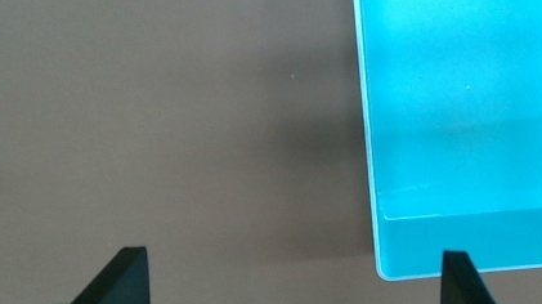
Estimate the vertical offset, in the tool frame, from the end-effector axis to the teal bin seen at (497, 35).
up 6.6 centimeters

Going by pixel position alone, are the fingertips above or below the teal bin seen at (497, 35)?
below

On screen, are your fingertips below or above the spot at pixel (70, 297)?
above

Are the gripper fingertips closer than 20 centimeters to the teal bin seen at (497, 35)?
no

